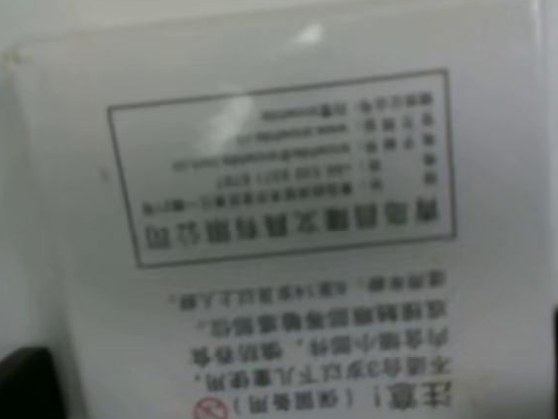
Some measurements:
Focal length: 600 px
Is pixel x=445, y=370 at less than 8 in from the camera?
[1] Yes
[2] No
[1] Yes
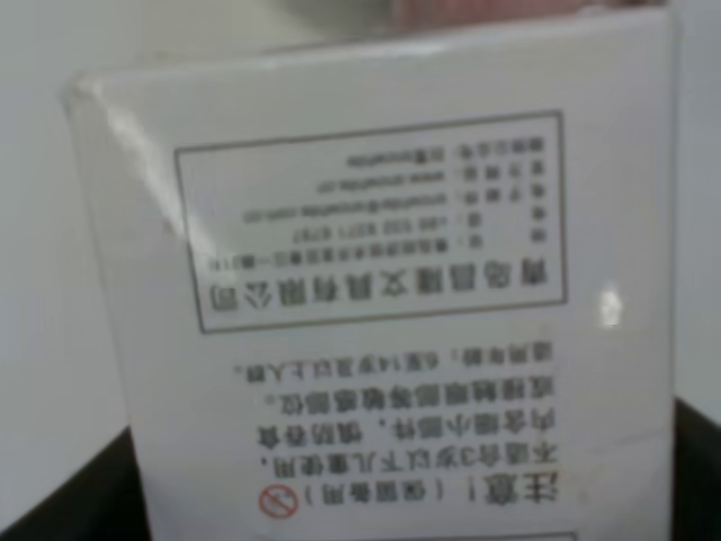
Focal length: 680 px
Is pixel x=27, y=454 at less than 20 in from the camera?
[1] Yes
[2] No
[1] Yes
